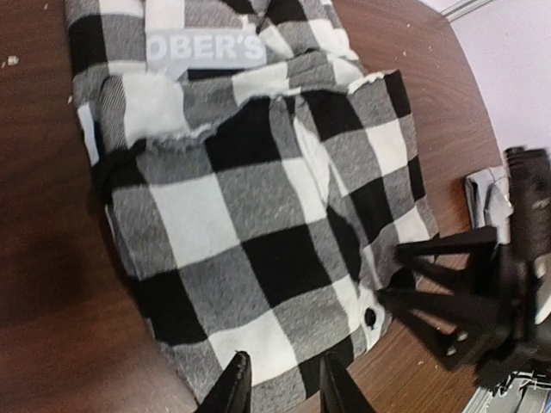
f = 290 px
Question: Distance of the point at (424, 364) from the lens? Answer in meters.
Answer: Approx. 0.27 m.

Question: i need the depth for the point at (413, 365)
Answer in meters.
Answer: Approx. 0.26 m.

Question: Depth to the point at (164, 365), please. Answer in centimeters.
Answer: Approx. 14 cm.

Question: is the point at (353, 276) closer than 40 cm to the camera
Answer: Yes.

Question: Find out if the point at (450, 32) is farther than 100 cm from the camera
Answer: No.

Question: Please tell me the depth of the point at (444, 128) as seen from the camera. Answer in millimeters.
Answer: Approx. 347 mm.

